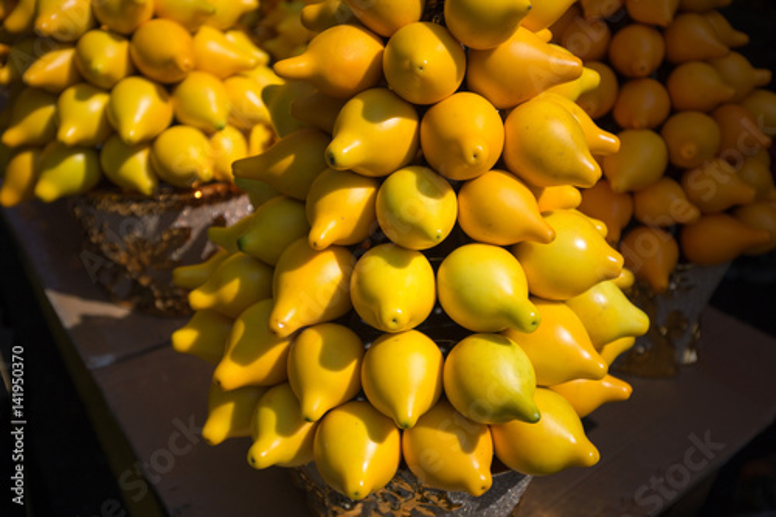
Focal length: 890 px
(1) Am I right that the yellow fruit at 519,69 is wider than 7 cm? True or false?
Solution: false
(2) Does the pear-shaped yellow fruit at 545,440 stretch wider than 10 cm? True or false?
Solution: false
